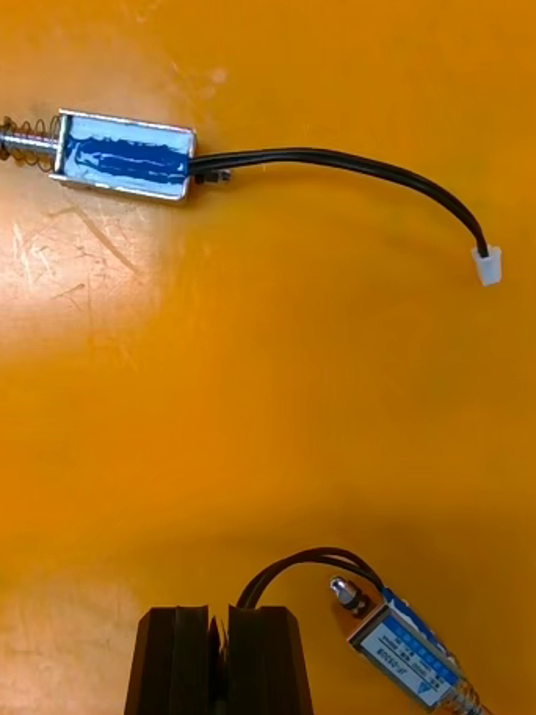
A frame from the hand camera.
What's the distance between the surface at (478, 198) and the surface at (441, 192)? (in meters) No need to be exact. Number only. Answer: 0.02
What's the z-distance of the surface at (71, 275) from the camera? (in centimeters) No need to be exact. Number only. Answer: 15
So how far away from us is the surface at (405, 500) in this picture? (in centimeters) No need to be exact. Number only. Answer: 16
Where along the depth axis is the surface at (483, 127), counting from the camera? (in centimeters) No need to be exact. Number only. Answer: 15
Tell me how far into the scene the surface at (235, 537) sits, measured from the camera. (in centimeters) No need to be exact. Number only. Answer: 16
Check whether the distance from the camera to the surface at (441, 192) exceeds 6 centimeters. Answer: Yes.
